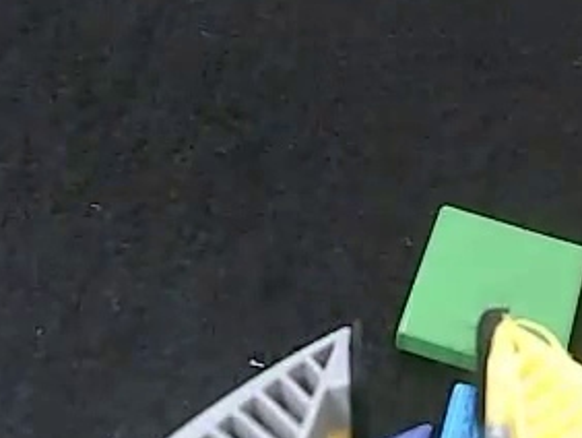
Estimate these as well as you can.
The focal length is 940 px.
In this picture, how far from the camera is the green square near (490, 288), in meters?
0.196

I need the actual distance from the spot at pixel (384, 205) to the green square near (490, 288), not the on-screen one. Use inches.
1.4

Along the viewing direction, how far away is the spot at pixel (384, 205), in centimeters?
21.8

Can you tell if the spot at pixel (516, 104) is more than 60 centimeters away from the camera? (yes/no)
no

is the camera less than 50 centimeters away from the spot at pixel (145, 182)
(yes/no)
yes

